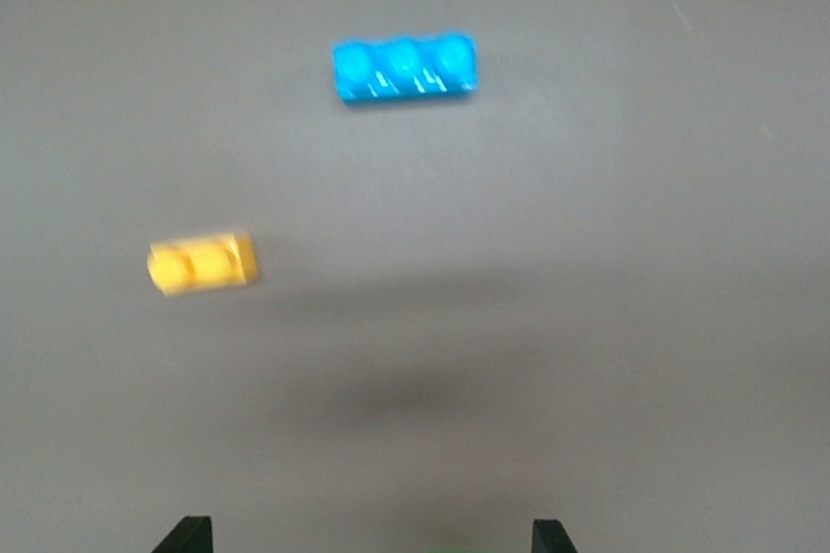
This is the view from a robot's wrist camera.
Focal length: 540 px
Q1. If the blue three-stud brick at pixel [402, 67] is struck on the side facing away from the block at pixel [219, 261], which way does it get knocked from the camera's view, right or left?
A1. left

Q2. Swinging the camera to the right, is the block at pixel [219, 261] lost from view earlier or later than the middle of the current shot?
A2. earlier

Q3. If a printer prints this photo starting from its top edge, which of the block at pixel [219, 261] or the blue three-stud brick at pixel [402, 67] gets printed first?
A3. the blue three-stud brick

